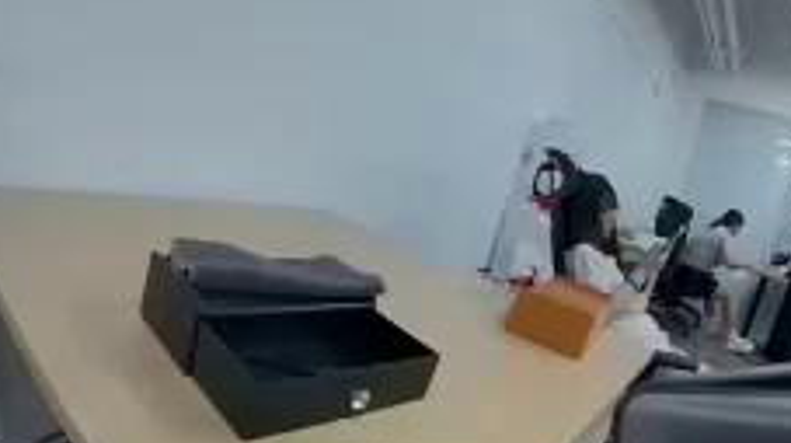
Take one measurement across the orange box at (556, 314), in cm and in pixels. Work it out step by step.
Physical size ≈ 15.2 cm
Endpoints: (512, 298), (600, 331)
Apparent size = sqrt((600 - 512)^2 + (331 - 298)^2) = 94 px
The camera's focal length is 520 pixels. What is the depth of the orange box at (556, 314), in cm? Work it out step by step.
Depth = focal length * physical size / apparent size = 520 * 15.2 / 94 = 84.1 cm
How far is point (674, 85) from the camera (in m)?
4.268
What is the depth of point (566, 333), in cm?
80.4
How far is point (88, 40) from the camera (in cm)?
95.7
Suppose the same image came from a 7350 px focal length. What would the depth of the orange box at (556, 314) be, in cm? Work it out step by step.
Depth = focal length * physical size / apparent size = 7350 * 15.2 / 94 = 1188.5 cm
